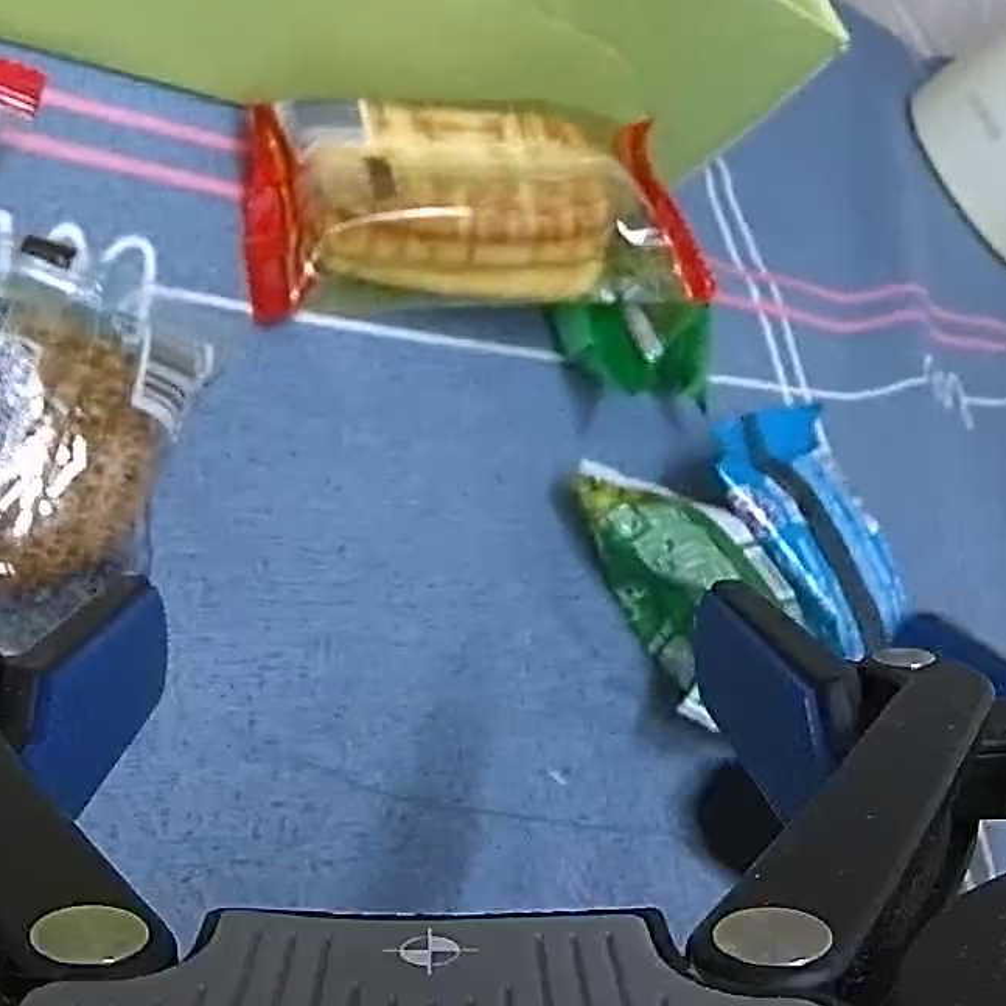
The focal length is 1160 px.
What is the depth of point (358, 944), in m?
0.061
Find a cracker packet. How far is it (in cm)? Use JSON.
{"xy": [465, 209], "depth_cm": 25.1}
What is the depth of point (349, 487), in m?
0.233
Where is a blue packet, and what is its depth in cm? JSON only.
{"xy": [810, 532], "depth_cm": 28.1}
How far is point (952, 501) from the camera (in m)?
0.406
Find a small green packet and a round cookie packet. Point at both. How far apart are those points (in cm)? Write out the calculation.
Small green packet: pixel (630, 347), depth ~ 27.9 cm
Round cookie packet: pixel (31, 440), depth ~ 16.4 cm
Gap across the image ~ 10.7 cm
Depth gap = 27.9 - 16.4 = 11.5 cm
Total distance = sqrt(gap across the image**2 + depth gap**2) = sqrt(10.7**2 + 11.5**2) = 15.7 cm
